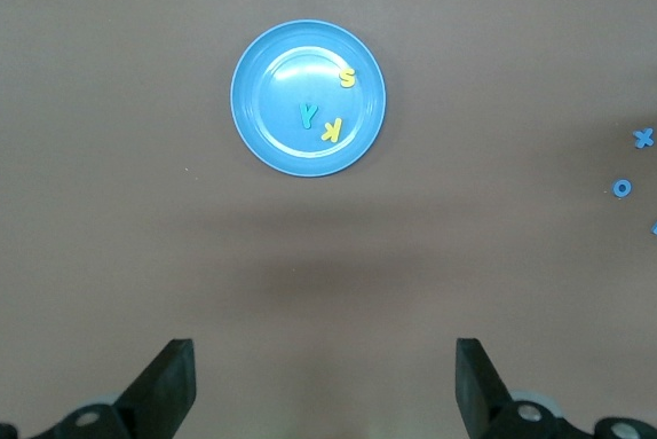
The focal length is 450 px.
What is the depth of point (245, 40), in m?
0.575
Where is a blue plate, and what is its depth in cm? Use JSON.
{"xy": [307, 94], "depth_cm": 58.3}
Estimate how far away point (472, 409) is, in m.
0.129
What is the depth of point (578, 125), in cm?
61.0
